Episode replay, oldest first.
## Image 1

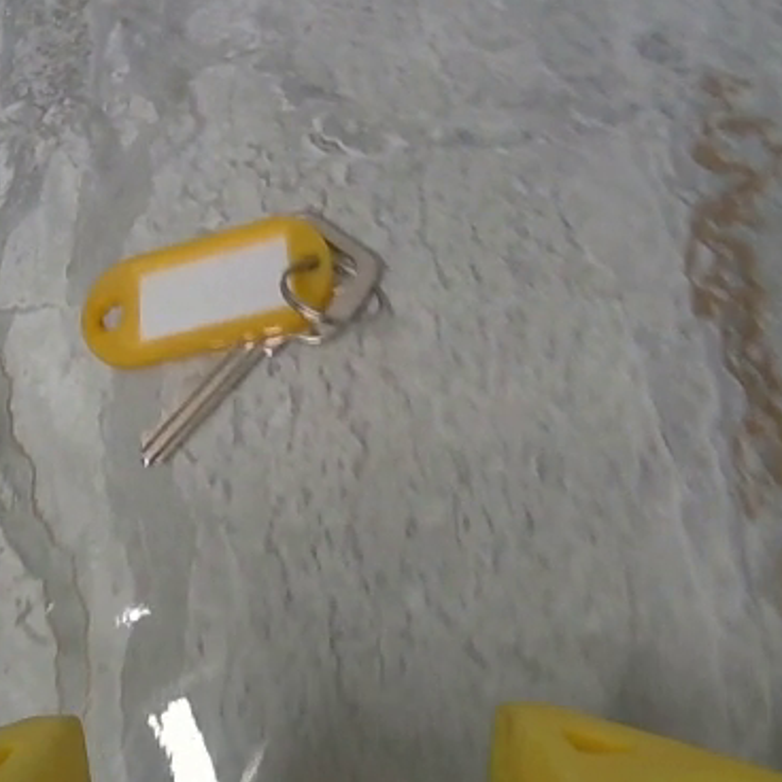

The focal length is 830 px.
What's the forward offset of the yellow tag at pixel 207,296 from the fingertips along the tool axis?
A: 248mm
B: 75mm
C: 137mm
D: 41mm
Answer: B
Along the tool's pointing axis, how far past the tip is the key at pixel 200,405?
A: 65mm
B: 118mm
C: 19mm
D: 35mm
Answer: A
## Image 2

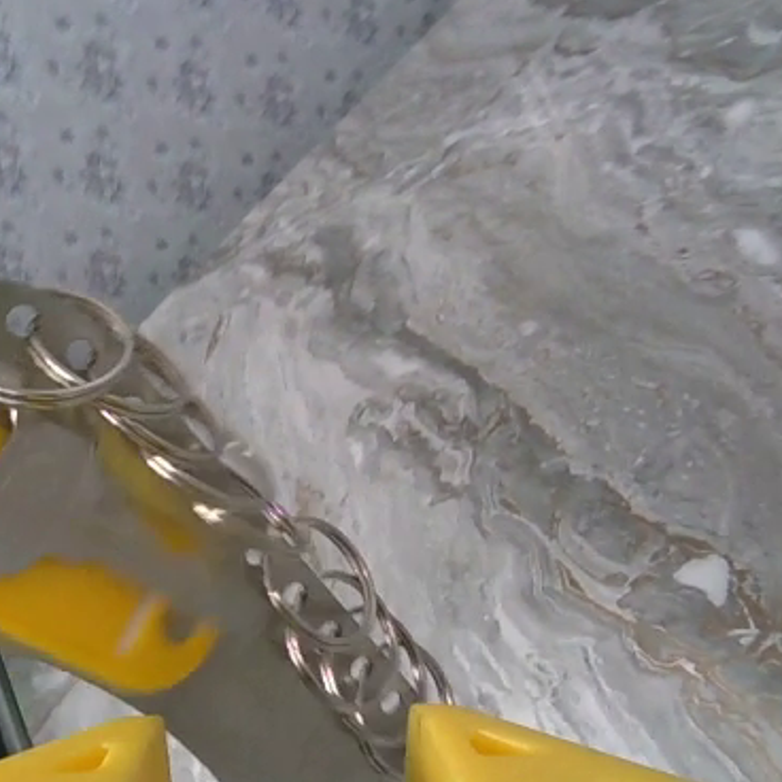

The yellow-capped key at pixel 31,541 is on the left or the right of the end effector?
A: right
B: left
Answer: B
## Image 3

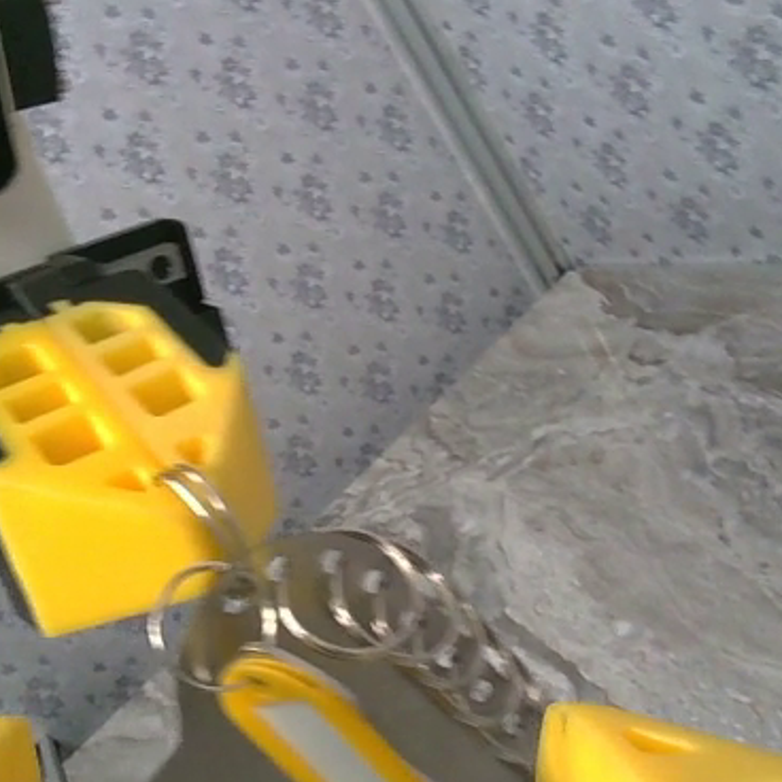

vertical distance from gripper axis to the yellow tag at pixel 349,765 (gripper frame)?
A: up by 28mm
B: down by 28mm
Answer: B
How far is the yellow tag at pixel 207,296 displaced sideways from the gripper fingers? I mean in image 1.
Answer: left by 13mm
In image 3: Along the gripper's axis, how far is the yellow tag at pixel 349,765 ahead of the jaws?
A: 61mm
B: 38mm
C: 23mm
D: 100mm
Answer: C
